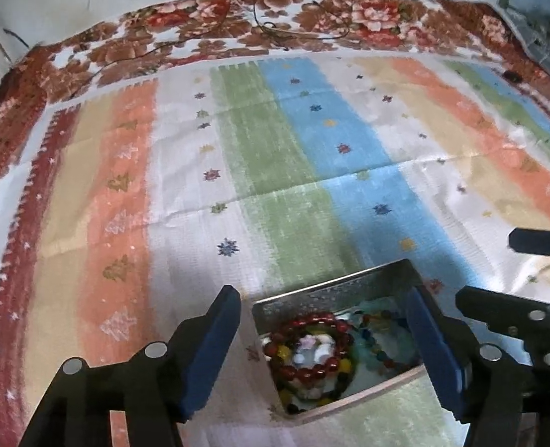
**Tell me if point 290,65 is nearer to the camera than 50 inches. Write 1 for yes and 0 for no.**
1

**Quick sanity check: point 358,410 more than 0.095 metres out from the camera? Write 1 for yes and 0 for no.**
1

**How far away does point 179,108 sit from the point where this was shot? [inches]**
Approximately 20.2 inches.

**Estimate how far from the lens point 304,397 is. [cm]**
Approximately 22.8 centimetres.

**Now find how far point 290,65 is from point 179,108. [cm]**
Approximately 26.6 centimetres.

